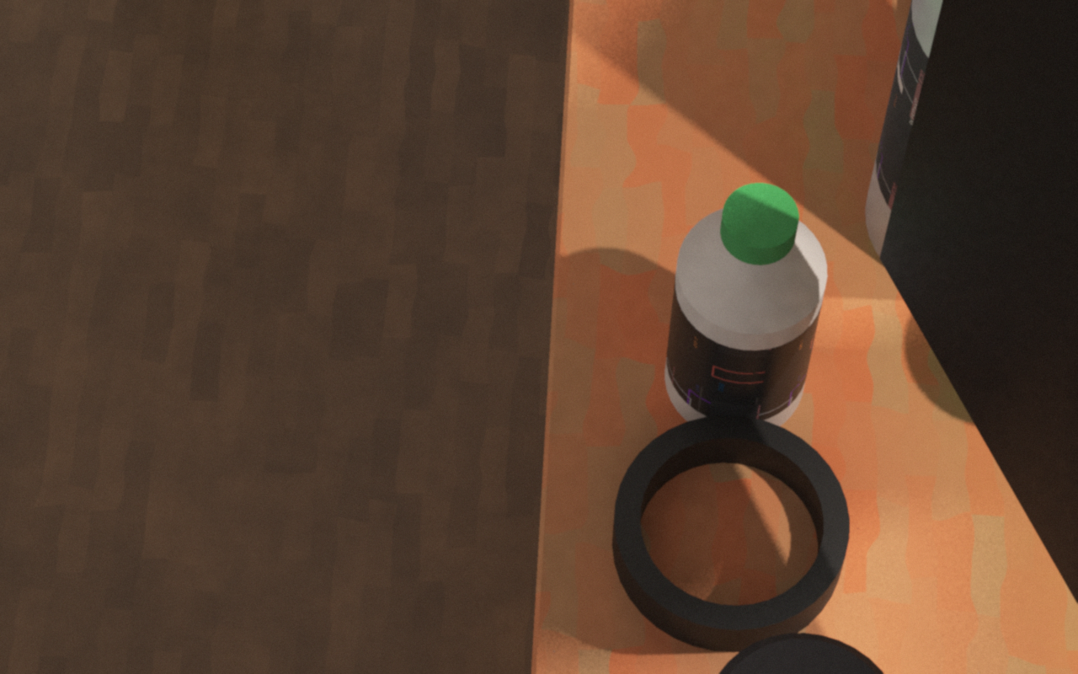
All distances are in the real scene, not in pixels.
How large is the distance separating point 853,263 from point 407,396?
106.1 cm

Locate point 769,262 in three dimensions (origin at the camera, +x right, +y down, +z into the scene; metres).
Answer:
(0.090, -0.029, 1.031)

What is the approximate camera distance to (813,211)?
118.7 centimetres

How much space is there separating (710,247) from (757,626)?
155mm

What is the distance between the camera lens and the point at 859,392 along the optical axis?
1143 millimetres

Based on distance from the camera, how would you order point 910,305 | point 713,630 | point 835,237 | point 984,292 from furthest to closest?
point 835,237
point 713,630
point 910,305
point 984,292

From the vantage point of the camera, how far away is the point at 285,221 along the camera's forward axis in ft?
7.49

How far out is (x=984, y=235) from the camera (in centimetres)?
90.0

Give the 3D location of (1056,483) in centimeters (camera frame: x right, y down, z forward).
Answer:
(18.1, 5.1, 91.8)

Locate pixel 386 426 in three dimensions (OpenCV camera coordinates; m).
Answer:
(-0.127, 0.075, 2.188)

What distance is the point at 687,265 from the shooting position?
105.7 centimetres

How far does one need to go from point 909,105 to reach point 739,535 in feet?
0.63

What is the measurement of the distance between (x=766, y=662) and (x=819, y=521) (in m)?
0.14

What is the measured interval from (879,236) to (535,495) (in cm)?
102.0

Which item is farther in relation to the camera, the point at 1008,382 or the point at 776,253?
the point at 776,253

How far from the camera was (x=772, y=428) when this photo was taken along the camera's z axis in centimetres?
110.7

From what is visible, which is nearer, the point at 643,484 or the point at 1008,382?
the point at 1008,382

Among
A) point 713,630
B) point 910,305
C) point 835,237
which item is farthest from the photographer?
point 835,237

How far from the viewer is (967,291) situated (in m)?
0.93

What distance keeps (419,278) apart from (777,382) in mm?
1184

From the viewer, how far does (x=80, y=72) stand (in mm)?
2355

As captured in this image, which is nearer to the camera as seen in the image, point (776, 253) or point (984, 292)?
point (984, 292)

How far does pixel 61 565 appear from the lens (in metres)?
2.12
